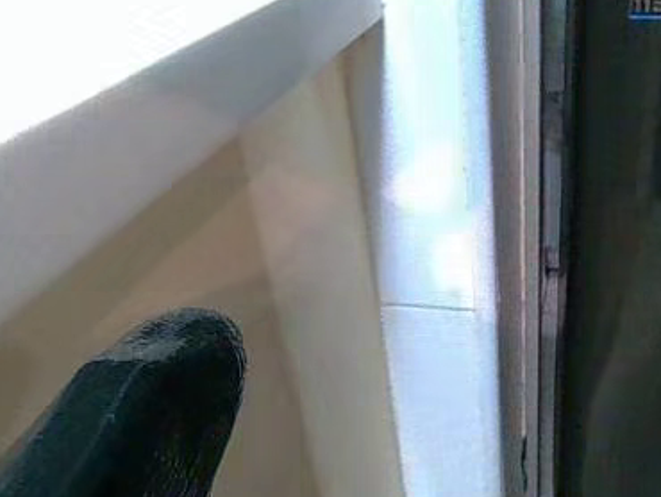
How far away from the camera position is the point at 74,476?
0.07m

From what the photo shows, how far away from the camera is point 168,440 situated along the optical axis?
7.7 cm

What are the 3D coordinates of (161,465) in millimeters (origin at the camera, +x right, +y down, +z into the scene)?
(-17, 22, 76)

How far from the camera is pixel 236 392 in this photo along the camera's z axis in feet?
0.33

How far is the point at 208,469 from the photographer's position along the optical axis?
9.3cm

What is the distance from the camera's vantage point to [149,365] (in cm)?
7.9

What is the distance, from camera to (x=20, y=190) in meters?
0.14

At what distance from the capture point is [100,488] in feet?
0.21

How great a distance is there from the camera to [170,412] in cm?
7.8

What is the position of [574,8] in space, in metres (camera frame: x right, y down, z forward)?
(0.163, -0.161, 0.476)

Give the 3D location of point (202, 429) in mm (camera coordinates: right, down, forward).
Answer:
(-15, 21, 88)

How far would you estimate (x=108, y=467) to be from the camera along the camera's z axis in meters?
0.07
